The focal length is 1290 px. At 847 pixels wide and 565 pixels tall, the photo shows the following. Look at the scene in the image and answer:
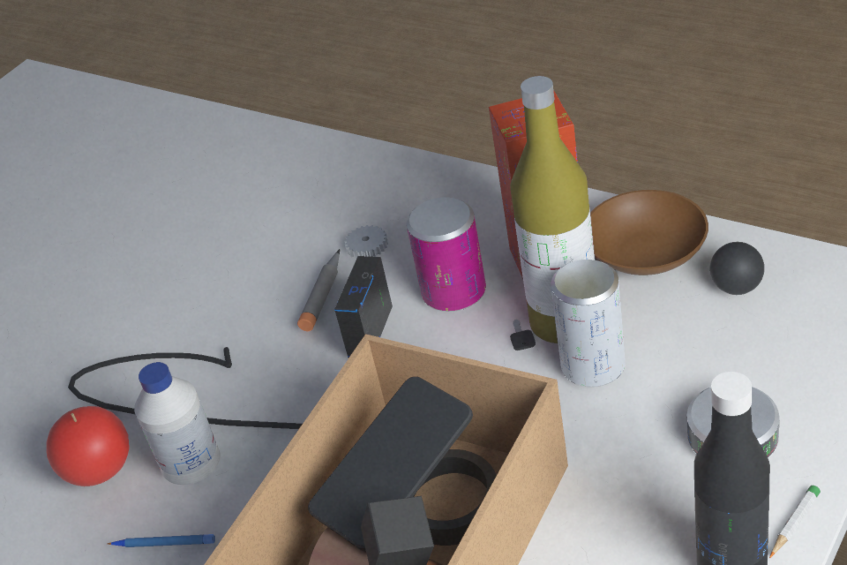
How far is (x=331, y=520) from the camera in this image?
1.125 meters

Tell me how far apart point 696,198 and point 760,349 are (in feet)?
4.981

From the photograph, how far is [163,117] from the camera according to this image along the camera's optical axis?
72.28 inches

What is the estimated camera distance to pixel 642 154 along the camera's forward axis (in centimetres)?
294.2

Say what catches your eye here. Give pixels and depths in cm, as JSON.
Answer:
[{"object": "box", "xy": [363, 302], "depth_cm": 136.2}, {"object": "gear", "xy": [366, 242], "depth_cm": 153.2}]

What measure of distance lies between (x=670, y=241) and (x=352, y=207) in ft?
1.312

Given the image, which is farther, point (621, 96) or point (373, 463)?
point (621, 96)

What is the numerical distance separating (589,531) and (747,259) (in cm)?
35.3

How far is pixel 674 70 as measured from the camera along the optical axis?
125.05 inches

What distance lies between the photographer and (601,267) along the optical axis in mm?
1266

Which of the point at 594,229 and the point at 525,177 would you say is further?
the point at 594,229

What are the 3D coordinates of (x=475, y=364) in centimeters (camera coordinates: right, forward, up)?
(4.8, 119.6, -7.6)

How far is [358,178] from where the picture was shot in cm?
165.0

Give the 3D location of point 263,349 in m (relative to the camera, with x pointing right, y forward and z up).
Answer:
(-0.179, 1.437, -0.074)

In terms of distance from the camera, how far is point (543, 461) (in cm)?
117.5

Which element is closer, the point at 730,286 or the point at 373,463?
the point at 373,463

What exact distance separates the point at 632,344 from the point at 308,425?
0.376 metres

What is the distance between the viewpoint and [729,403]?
3.179 ft
